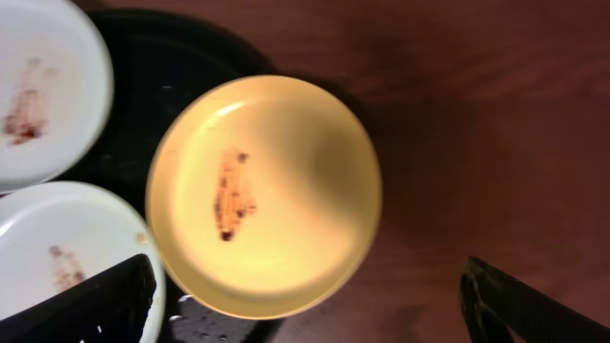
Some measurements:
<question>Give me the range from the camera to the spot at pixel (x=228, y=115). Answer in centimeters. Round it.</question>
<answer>It's roughly 26 centimeters from the lens.</answer>
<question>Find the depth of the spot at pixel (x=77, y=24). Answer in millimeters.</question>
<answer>Its depth is about 278 millimeters.</answer>
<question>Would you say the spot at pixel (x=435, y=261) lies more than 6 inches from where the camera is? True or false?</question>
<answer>true</answer>
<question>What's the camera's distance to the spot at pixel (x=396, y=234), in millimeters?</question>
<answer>Looks like 263 millimeters.</answer>
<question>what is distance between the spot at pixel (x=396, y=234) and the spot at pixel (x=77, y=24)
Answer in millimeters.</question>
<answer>My estimate is 341 millimeters.</answer>
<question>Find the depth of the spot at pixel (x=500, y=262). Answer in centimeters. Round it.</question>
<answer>Close to 25 centimeters.</answer>
